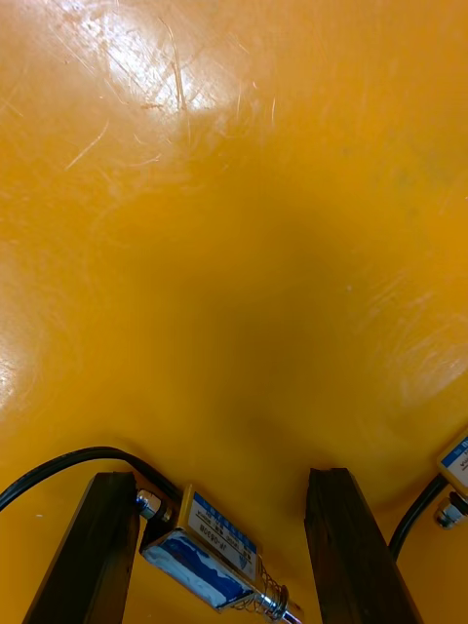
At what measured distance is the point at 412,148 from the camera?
0.079 m

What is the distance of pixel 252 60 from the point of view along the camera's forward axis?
7.4 centimetres

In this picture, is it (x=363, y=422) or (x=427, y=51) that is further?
(x=363, y=422)

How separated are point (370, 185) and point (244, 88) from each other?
0.033 m

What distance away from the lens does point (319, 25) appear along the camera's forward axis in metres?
0.073

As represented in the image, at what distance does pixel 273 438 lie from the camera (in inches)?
3.88

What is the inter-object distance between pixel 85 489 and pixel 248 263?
7.6 centimetres

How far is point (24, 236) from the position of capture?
3.28 inches

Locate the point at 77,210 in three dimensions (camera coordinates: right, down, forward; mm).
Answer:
(-32, -20, 82)

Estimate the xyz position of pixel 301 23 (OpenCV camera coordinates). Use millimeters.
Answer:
(15, -53, 72)

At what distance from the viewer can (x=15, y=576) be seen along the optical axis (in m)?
0.112

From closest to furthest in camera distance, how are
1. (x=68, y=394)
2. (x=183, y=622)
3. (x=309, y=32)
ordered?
(x=309, y=32) → (x=68, y=394) → (x=183, y=622)

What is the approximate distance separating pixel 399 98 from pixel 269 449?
0.282ft

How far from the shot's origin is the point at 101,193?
0.081m

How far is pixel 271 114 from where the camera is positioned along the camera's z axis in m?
0.077

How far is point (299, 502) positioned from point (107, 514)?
0.051 metres

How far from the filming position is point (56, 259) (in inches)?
3.35

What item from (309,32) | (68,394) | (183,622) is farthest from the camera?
(183,622)

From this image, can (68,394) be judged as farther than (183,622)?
No

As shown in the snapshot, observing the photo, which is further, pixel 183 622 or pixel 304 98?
pixel 183 622

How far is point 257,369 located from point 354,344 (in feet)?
0.078

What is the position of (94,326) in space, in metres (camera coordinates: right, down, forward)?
(-0.030, 0.006, 0.089)

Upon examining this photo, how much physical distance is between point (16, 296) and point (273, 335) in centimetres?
6.0
